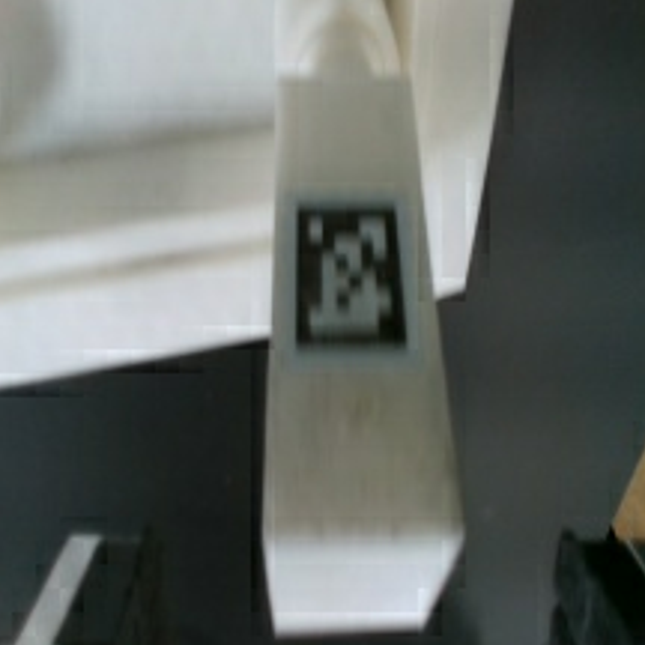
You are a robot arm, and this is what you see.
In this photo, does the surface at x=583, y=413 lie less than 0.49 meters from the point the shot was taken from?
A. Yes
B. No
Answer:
A
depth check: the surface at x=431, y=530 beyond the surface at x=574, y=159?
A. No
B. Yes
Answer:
A
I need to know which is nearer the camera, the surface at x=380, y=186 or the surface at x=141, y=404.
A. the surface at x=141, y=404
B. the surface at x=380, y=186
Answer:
B
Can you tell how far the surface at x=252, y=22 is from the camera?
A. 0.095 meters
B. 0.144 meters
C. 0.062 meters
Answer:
B
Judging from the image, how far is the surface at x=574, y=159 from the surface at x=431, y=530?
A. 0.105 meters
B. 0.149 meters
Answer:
B
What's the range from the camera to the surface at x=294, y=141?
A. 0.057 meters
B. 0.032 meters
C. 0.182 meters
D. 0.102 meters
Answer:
D
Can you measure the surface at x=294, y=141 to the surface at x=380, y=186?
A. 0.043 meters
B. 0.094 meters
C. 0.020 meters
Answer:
C
